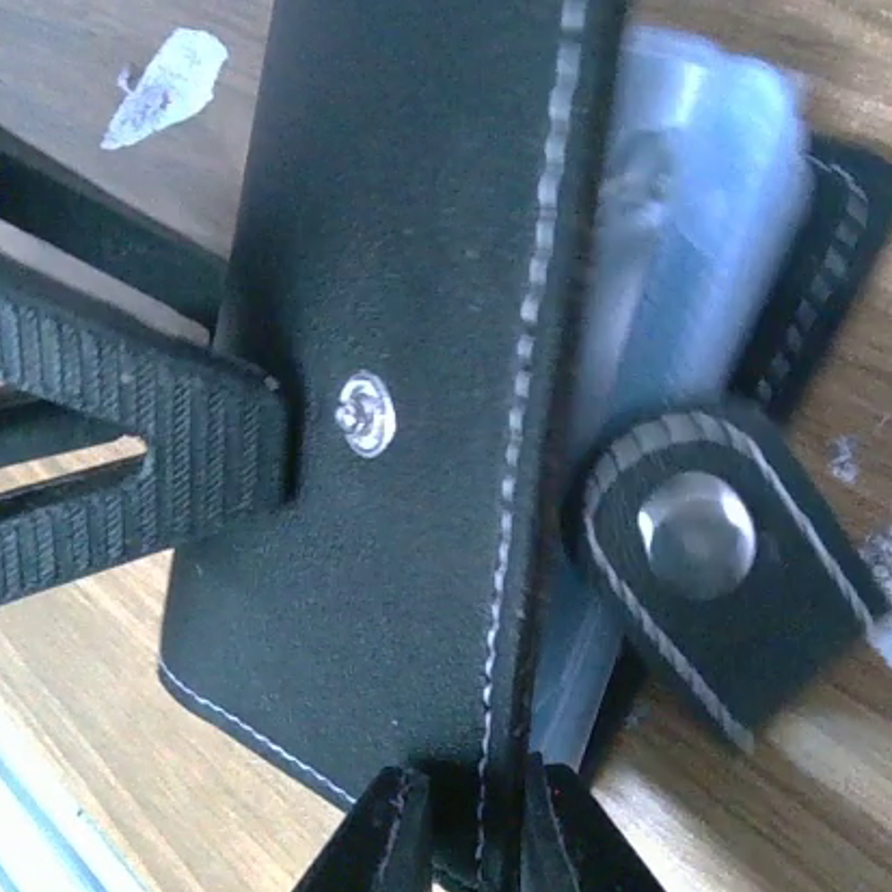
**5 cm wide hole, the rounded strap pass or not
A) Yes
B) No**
A

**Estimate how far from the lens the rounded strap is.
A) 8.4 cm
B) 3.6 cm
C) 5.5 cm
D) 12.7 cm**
A

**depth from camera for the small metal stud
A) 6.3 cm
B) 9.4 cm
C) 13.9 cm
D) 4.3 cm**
B

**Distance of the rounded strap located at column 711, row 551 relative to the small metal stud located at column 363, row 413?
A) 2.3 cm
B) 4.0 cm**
B

